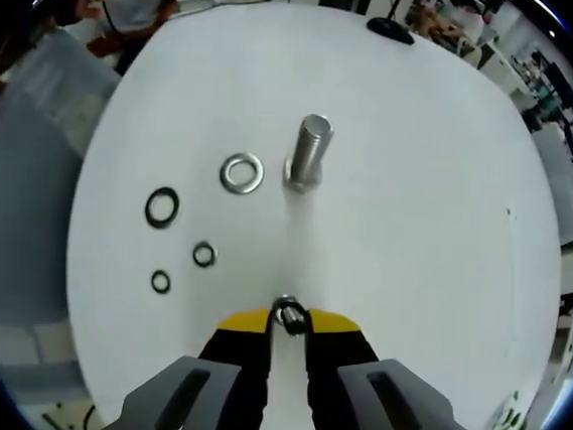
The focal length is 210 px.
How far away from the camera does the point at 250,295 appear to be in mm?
144

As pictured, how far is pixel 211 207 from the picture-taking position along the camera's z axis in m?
0.159

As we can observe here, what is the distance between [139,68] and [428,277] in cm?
44.3

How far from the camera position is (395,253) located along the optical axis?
6.37 inches

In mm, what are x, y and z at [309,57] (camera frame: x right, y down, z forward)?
(31, -203, 221)

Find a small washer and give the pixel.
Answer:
(292,316)

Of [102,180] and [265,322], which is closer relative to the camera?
[265,322]

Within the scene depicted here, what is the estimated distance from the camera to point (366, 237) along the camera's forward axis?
0.163 meters

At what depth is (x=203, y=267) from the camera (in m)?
0.146

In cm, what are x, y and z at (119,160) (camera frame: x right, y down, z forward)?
(-16.9, -5.6, 16.2)

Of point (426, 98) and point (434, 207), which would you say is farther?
point (426, 98)

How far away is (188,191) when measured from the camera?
0.160 m

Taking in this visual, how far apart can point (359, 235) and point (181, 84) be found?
248mm

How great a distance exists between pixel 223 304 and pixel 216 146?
0.130m

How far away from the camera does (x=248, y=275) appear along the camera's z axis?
0.484 feet

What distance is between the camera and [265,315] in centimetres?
9.4

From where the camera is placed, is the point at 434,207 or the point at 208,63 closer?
the point at 434,207

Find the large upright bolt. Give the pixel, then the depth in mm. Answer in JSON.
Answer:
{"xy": [305, 152], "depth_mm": 125}

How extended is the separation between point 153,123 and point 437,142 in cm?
32.5
